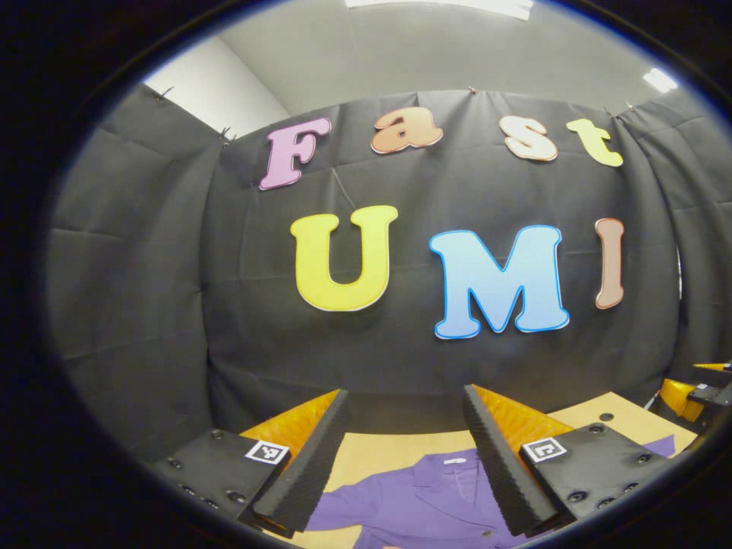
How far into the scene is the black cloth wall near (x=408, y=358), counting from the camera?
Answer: 66.3 cm
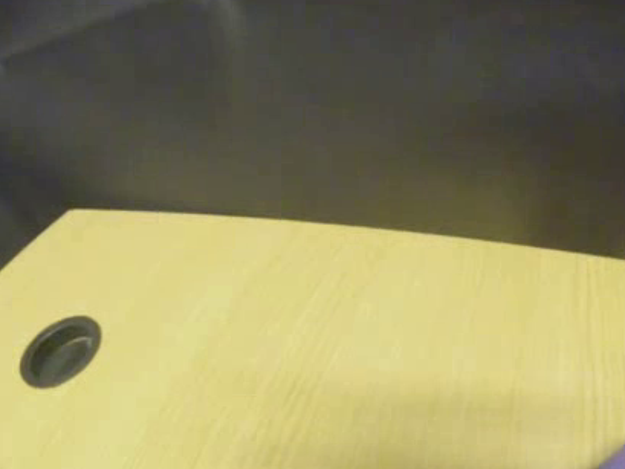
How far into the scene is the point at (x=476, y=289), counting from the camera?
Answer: 27.1 cm
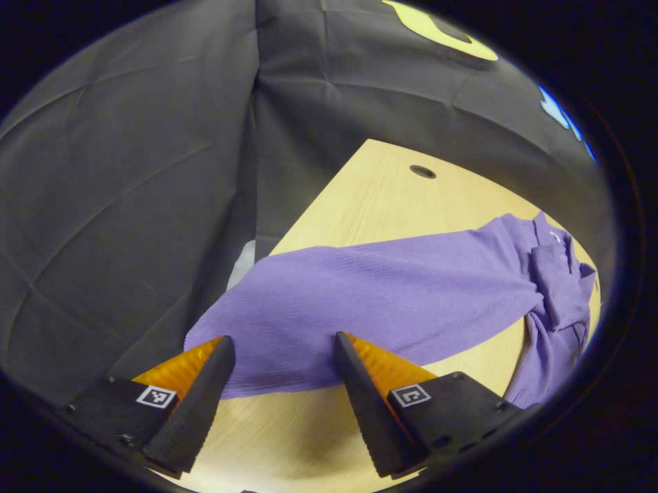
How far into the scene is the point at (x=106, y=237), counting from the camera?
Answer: 31.2 cm
